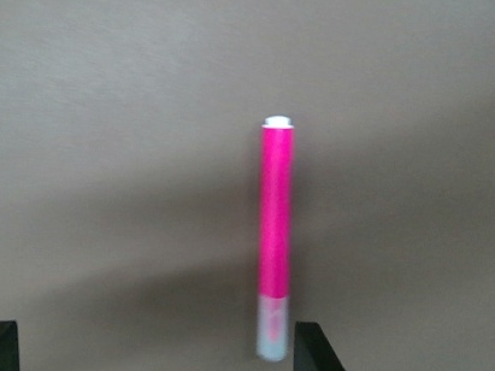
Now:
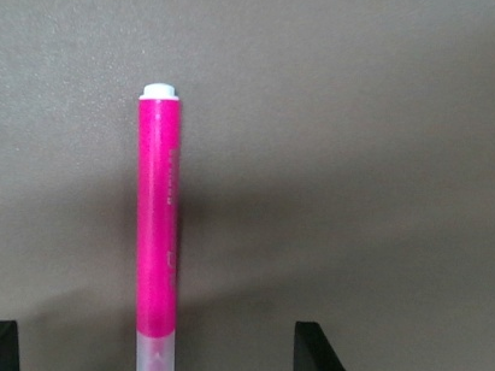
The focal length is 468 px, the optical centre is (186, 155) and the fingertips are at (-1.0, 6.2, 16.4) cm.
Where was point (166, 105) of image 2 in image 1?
[284, 132]
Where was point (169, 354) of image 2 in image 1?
[285, 311]
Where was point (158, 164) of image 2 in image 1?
[277, 175]
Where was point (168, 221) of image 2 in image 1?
[285, 217]
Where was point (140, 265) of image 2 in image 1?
[263, 249]
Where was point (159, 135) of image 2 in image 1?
[279, 154]
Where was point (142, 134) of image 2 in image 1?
[265, 153]
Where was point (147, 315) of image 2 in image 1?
[269, 284]
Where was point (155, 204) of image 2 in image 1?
[275, 205]
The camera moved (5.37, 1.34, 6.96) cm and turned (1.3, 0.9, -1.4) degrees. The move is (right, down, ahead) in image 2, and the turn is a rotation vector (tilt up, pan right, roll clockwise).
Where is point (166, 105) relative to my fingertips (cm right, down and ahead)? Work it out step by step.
In image 1: (284, 132)
Lens distortion: small
Corrected for the turn = (284, 132) rotated by (-1.3, -0.9, 1.4) degrees = (277, 145)
Disparity in x = 277 - 166 = 111 px
Pixels from centre = 277 - 186 = 91 px
Depth = (focal length × move right - pixels from centre × move ahead) / disparity = (468 × 5.37 - 91 × 6.96) / 111 = (2513.16 - 633.36) / 111 = 1879.8 / 111 = 16.9 cm
Right of the camera = (x - centre x) × depth / focal length = (166 - 186) × 16.9 / 468 = -0.7 cm
Down from the camera = (y - centre y) × depth / focal length = (105 - 155) × 16.9 / 468 = -1.8 cm
Offset = (right, down, depth) - fingertips = (-0.7, -1.8, 16.9) - (-1.0, 6.2, 16.4) = (0.3, -8.0, 0.5) cm
Between the fingers? no
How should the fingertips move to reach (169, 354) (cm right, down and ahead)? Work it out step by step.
In image 1: (285, 311)
Lens distortion: small
Corrected for the turn = (285, 311) rotated by (-1.3, -0.9, 1.4) degrees = (274, 325)
Disparity in x = 274 - 169 = 105 px
Pixels from centre = 274 - 186 = 88 px
Depth = (focal length × move right - pixels from centre × move ahead) / disparity = (468 × 5.37 - 88 × 6.96) / 105 = (2513.16 - 612.48) / 105 = 1900.68 / 105 = 18.1 cm
Right of the camera = (x - centre x) × depth / focal length = (169 - 186) × 18.1 / 468 = -0.7 cm
Down from the camera = (y - centre y) × depth / focal length = (354 - 155) × 18.1 / 468 = 7.7 cm
Offset = (right, down, depth) - fingertips = (-0.7, 7.7, 18.1) - (-1.0, 6.2, 16.4) = (0.3, 1.5, 1.7) cm
Between the fingers? no
